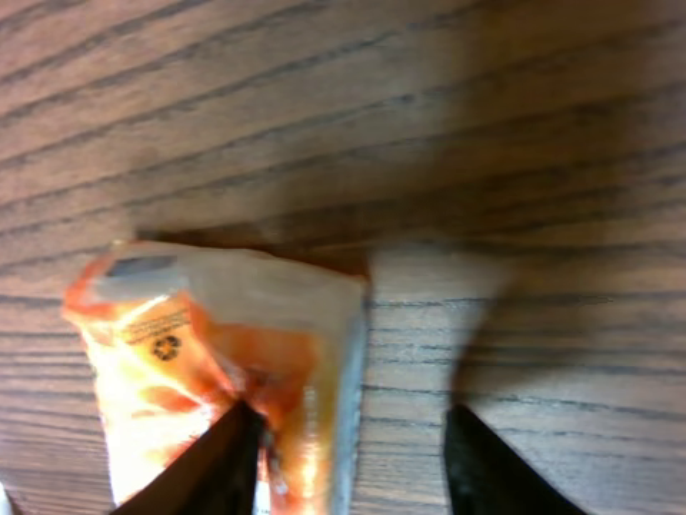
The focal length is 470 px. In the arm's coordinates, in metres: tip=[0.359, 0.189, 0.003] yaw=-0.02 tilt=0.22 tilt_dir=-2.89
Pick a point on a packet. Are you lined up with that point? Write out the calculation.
Packet: pixel (215, 326)
Spot straight below the gripper: (355, 425)
Gap right in the picture ≈ -0.025 m
Gap up in the picture ≈ 0.024 m
Picture right, in the arm's axes = (cos(yaw), sin(yaw)) = (cos(-0.02), sin(-0.02)) = (1.000, -0.020)
Picture up, in the arm's axes = (-sin(yaw), cos(yaw)) = (0.020, 1.000)
Move = gap right · picture right + gap up · picture up = -0.025 · (1.000, -0.020) + 0.024 · (0.020, 1.000) = (-0.025, 0.025) m
Target = tip + move = (0.359, 0.189) + (-0.025, 0.025) = (0.334, 0.214) m
Distance to move = √((-0.025)² + 0.025²) = 0.035 m
Lined up (within 0.02 m)? 0.035 ≥ 0.02, so no
